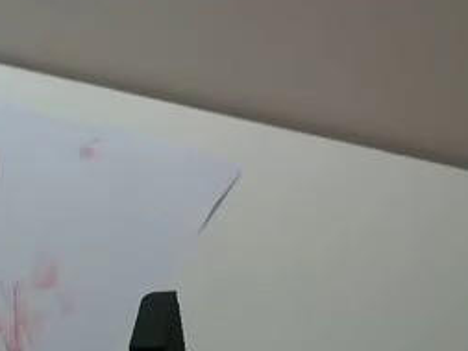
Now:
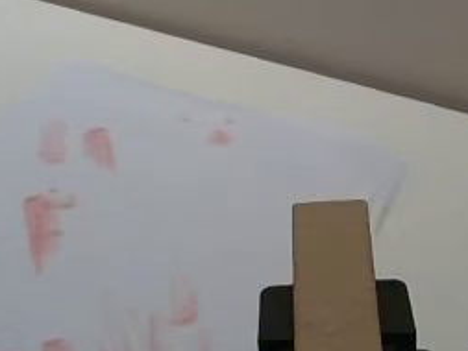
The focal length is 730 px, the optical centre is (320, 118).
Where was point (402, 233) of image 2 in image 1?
[230, 220]
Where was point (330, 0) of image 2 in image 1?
[185, 44]
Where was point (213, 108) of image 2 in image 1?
[84, 131]
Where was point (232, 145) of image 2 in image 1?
[97, 158]
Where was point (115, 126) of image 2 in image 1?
out of view
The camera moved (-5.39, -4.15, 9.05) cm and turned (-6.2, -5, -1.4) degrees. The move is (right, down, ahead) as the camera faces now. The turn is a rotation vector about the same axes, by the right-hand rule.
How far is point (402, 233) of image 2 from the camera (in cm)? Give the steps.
In image 1: (230, 220)
Lens distortion: small
Corrected for the turn = (230, 220) rotated by (6.2, 5, 1.4) degrees = (293, 138)
Shift in x = 293 - 402 = -109 px
Pixels from centre = 293 - 320 = -27 px
Depth = (focal length * move right - pixels from centre * move ahead) / shift = (730 * (-5.39) - (-27) * 9.05) / (-109) = (-3934.7 - (-244.35)) / (-109) = -3690.35 / (-109) = 33.9 cm
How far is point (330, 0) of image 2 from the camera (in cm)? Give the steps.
In image 1: (185, 44)
Lens distortion: small
Corrected for the turn = (185, 44) rotated by (6.2, 5, 1.4) degrees = (251, -38)
Shift in x = 251 - 330 = -79 px
Pixels from centre = 251 - 320 = -69 px
Depth = (focal length * move right - pixels from centre * move ahead) / shift = (730 * (-5.39) - (-69) * 9.05) / (-79) = (-3934.7 - (-624.45)) / (-79) = -3310.25 / (-79) = 41.9 cm
